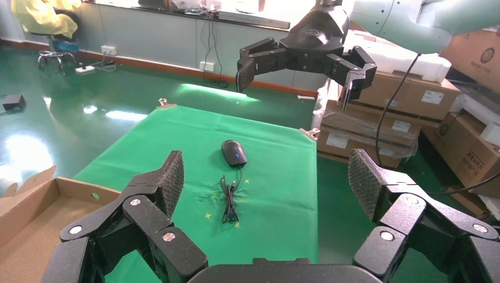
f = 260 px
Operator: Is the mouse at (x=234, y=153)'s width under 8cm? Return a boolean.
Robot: true
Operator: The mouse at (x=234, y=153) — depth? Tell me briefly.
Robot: The range from the camera to the mouse at (x=234, y=153) is 0.71m.
